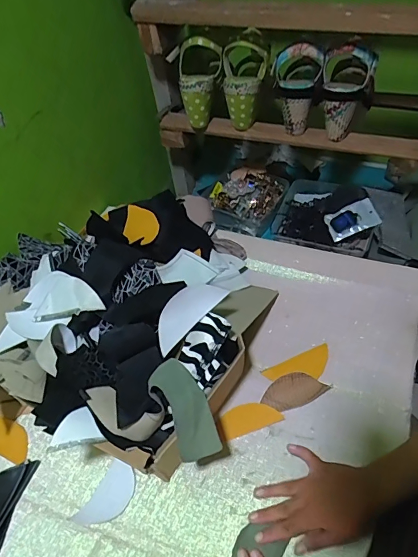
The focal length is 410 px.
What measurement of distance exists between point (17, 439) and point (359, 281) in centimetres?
55.5

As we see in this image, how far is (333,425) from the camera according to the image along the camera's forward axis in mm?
533

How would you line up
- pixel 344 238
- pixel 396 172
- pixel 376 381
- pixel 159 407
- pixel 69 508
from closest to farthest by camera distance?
pixel 159 407 < pixel 69 508 < pixel 376 381 < pixel 344 238 < pixel 396 172

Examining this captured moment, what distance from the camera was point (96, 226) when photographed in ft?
1.903

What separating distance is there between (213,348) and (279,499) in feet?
0.653

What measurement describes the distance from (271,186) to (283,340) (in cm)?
42.0

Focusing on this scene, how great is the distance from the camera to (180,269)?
1.735ft

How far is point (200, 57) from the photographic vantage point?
2.714ft

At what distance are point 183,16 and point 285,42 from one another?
171mm

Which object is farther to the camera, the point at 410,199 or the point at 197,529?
the point at 410,199

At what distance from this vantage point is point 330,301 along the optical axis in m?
0.654

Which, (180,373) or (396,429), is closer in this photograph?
(180,373)

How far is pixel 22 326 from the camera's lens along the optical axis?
531 millimetres

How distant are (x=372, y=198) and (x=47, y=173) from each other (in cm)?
62.0

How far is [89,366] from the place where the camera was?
1.494 feet

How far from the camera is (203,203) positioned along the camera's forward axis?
28.78 inches

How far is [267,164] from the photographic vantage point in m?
1.117

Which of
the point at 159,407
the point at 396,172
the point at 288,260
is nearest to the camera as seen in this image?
the point at 159,407

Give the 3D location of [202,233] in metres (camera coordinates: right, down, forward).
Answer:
(-0.010, -0.072, 0.662)

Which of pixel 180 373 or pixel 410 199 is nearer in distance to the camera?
pixel 180 373

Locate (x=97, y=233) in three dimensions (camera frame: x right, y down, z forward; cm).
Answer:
(-15.7, -6.3, 58.5)

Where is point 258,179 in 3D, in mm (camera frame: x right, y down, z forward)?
(114, -225, 946)

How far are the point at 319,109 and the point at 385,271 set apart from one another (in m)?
0.343
